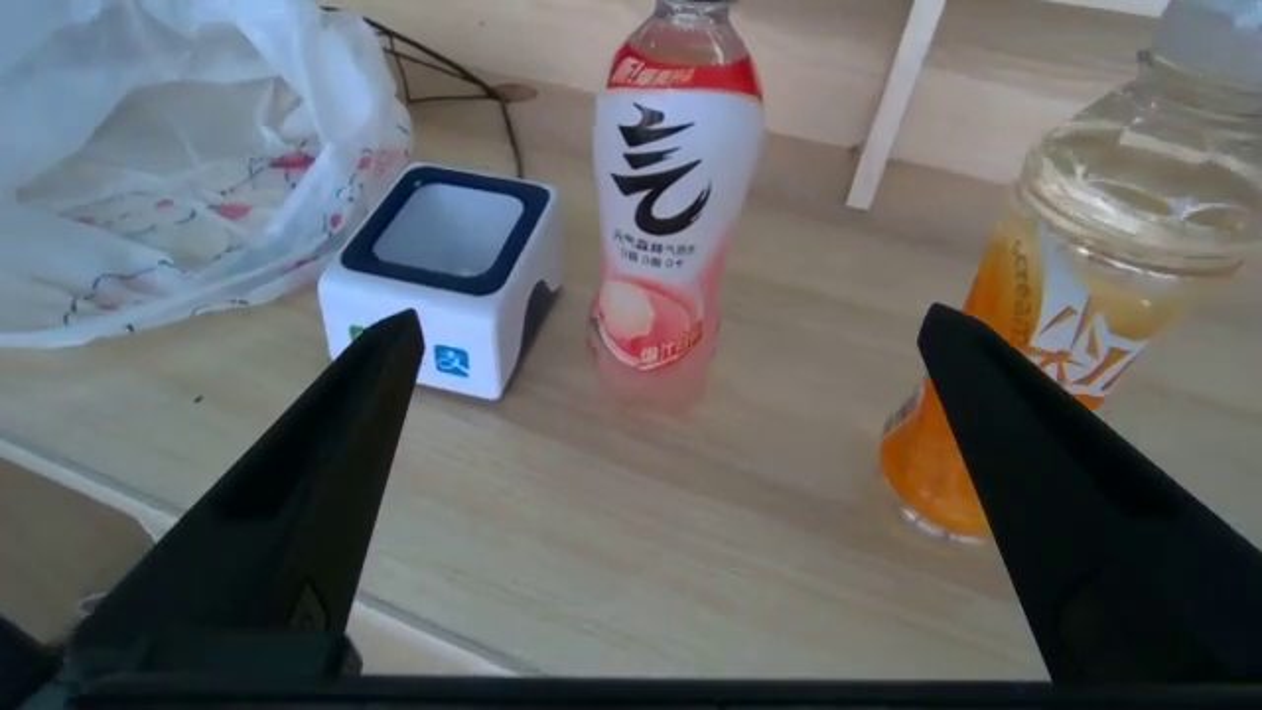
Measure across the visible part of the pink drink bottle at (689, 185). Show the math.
True span ≈ 5.8 cm
Opposite edges: (597, 184), (747, 186)
Span in the image = √((747 - 597)² + (186 - 184)²) = 150 px
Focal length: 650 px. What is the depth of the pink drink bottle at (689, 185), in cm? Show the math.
Depth = focal length × true span / span in the image = 650 × 5.8 / 150 = 25.1 cm
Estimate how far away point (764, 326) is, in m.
0.397
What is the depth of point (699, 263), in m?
0.268
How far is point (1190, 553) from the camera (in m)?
0.072
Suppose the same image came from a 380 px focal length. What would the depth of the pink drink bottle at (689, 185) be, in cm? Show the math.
Depth = focal length × true span / span in the image = 380 × 5.8 / 150 = 14.7 cm
